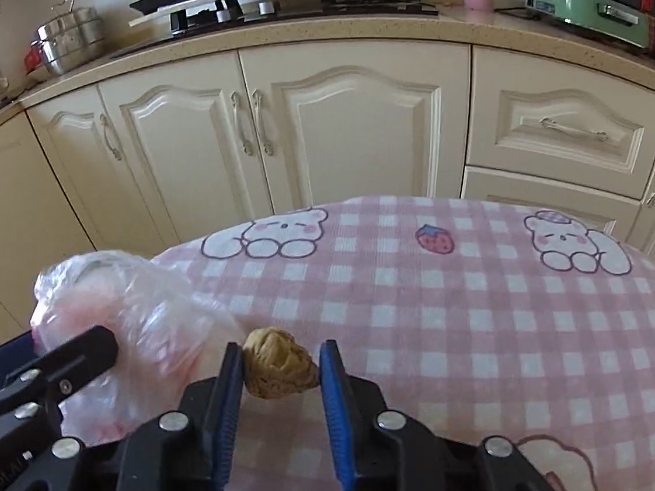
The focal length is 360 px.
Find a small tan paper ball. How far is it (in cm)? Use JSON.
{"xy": [279, 366], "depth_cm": 11.9}
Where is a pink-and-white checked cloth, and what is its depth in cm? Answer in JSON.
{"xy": [487, 319], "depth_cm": 15.2}
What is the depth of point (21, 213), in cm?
95.9
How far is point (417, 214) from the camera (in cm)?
21.6
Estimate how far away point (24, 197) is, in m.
0.955
